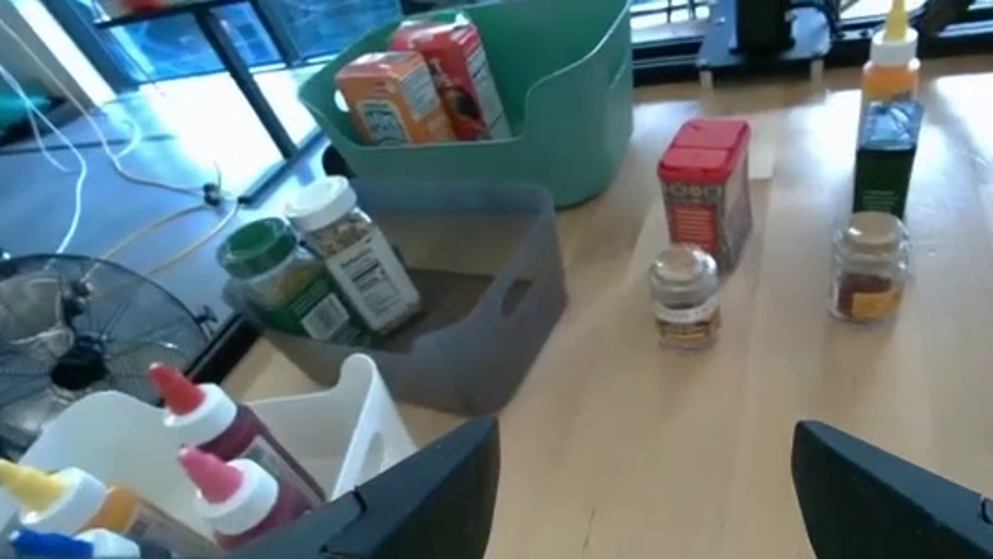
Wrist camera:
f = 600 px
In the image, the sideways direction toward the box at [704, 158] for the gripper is right.
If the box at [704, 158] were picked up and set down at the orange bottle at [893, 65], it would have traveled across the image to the right.
